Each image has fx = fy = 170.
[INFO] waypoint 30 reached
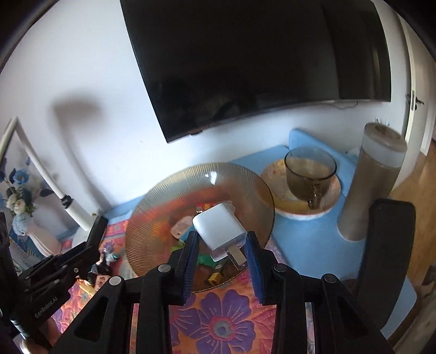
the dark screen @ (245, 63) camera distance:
25.0 centimeters
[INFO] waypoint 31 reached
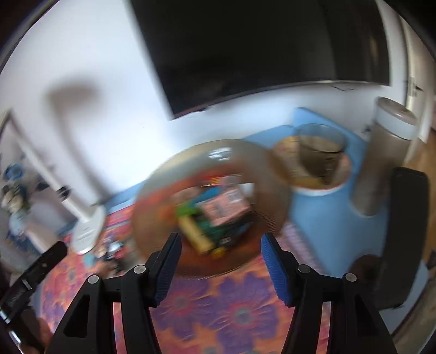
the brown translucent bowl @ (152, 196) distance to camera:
31.7 centimeters
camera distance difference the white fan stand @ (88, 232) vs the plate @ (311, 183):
6.2 centimeters
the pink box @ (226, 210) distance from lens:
26.0 centimeters
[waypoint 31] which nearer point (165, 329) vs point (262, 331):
point (262, 331)
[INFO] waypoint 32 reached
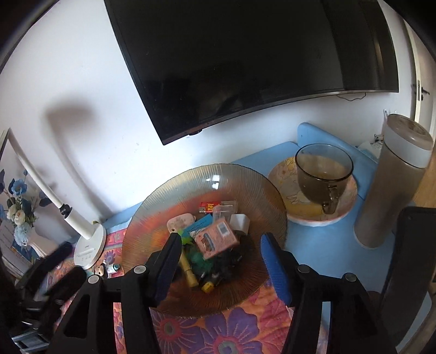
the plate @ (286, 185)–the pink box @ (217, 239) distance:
18.5 centimeters
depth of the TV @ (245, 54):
21.3 centimeters
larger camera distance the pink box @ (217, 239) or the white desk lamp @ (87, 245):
the white desk lamp
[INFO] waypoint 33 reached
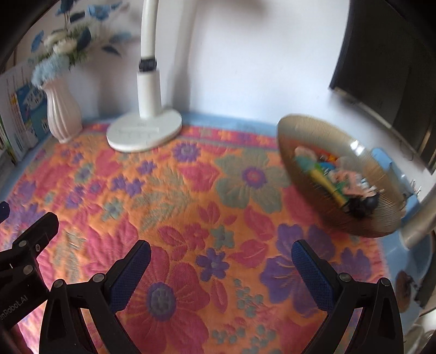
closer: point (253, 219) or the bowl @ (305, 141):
point (253, 219)
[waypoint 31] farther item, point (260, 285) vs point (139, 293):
point (260, 285)
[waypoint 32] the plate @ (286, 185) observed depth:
32.8 centimeters
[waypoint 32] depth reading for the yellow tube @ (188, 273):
22.2 centimeters
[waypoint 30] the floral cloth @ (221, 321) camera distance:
19.3 centimeters
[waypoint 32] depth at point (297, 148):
42.7 centimeters
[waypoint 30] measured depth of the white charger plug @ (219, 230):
10.3 centimeters
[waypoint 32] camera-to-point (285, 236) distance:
17.8 centimeters
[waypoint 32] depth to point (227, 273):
22.4 centimeters
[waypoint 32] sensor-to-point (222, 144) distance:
42.4 centimeters
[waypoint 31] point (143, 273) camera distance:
6.7 centimeters
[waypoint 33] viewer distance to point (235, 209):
20.7 centimeters
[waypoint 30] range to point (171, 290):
6.6 centimeters
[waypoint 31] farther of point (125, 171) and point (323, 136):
point (125, 171)
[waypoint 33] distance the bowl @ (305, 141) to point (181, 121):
25.7 centimeters
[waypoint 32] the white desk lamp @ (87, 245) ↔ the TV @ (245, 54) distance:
59.7 centimeters
